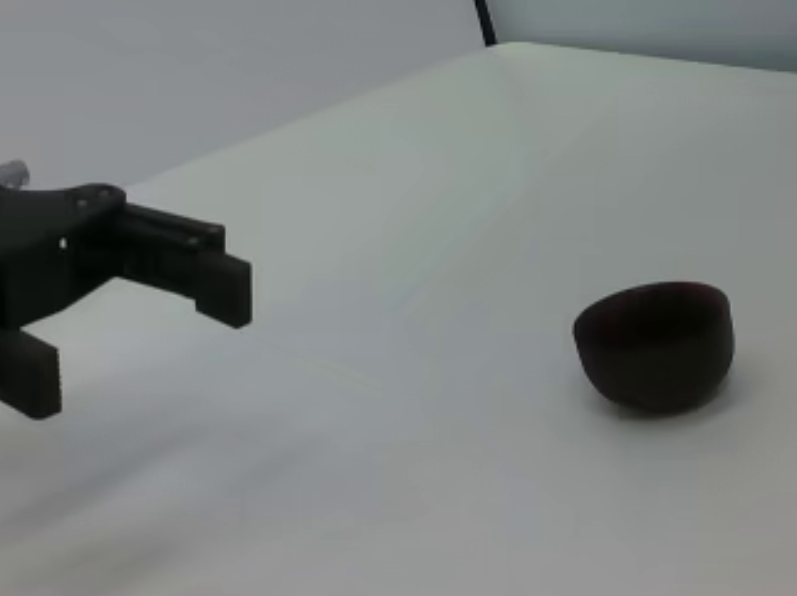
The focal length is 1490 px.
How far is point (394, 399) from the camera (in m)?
0.542
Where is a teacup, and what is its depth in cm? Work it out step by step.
Pixel: (657, 347)
Edges: (582, 363), (733, 338)
Size in pixels = sqrt((733 - 582)^2 + (363 - 338)^2) = 153 px
Real size ≈ 4.8 cm
Distance = focal length * real size / size in pixels = 1490 * 4.8 / 153 = 46.7 cm
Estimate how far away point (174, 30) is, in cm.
91.6
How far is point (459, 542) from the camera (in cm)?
43.9
